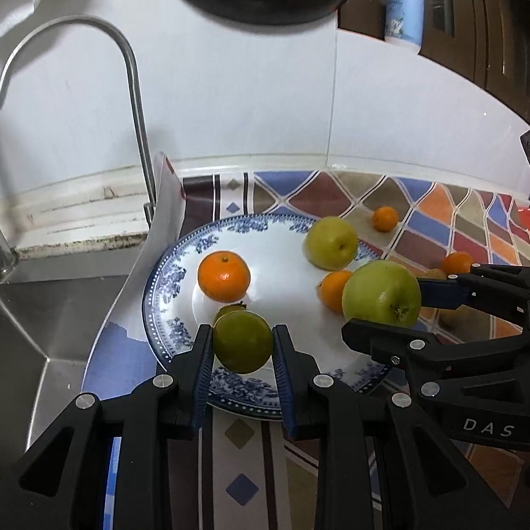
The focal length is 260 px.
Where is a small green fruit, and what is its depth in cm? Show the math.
Pixel: (242, 346)
Edge pixels: (213, 339), (272, 337)
Apparent size = sqrt((272 - 213)^2 + (339 - 337)^2) = 59 px
Actual size: about 2.5 cm
Distance from the camera = focal length * actual size / apparent size = 260 * 2.5 / 59 = 11.0 cm
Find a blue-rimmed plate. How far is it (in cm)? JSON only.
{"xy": [160, 292], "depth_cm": 20.7}
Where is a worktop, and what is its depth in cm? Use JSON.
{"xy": [458, 232], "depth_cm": 30.0}
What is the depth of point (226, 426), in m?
0.138
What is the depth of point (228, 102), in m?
0.273
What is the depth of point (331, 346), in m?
0.176
